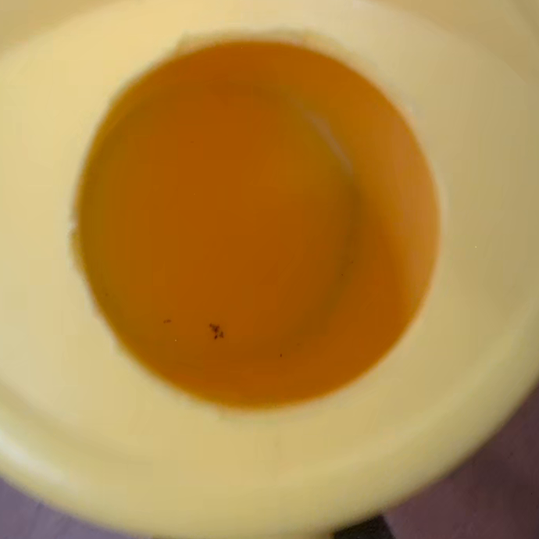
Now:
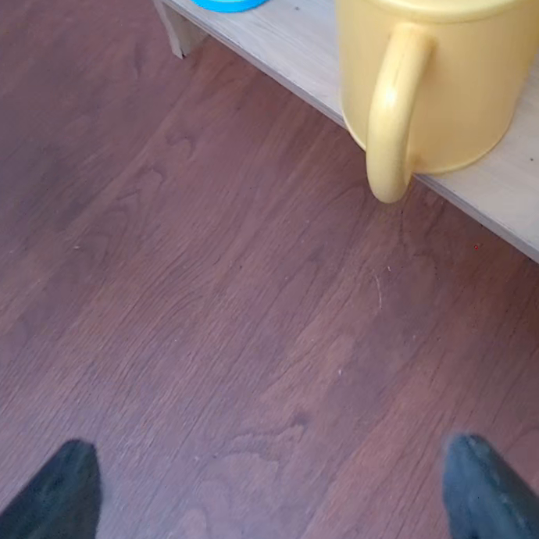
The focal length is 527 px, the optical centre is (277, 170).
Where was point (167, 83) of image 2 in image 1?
out of view
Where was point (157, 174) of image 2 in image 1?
out of view
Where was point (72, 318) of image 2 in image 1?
hidden
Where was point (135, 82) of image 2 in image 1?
out of view
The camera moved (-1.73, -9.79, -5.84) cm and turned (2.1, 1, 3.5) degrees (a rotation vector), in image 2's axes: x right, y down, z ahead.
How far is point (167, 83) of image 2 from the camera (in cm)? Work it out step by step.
In image 1: out of view, so can't triangulate
Estimated depth ≈ 45.1 cm
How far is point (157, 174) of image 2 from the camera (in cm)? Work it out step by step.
In image 1: out of view, so can't triangulate
Estimated depth ≈ 41.1 cm
